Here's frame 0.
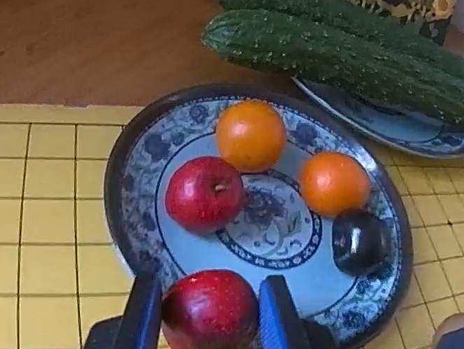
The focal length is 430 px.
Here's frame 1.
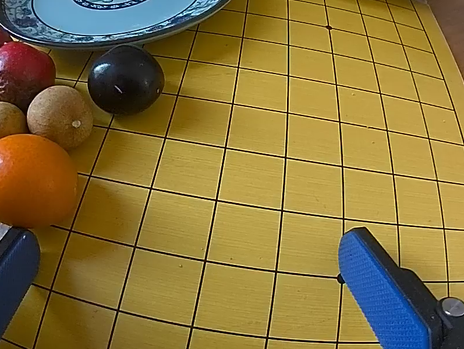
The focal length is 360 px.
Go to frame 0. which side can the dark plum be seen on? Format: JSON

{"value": "right"}

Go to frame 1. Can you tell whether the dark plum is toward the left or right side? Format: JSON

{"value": "left"}

